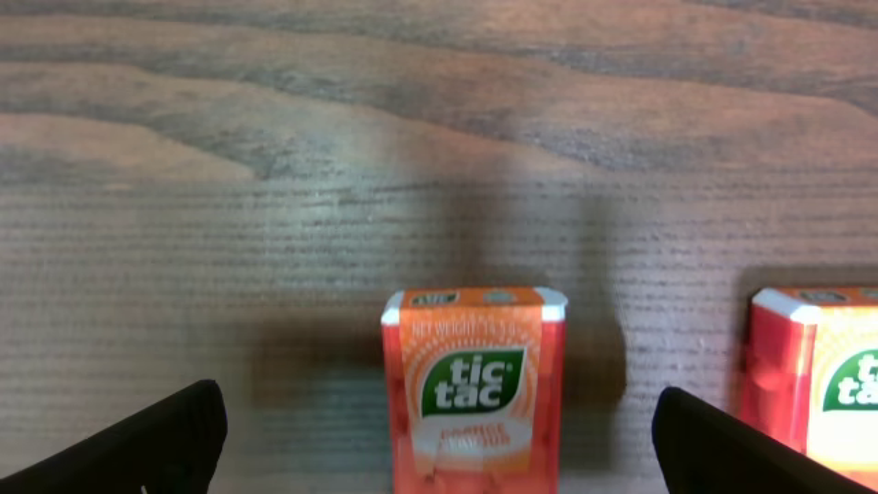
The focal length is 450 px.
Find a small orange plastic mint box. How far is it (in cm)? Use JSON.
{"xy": [473, 338], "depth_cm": 9.1}
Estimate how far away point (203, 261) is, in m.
0.11
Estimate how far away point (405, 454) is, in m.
0.10
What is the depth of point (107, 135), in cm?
10.2
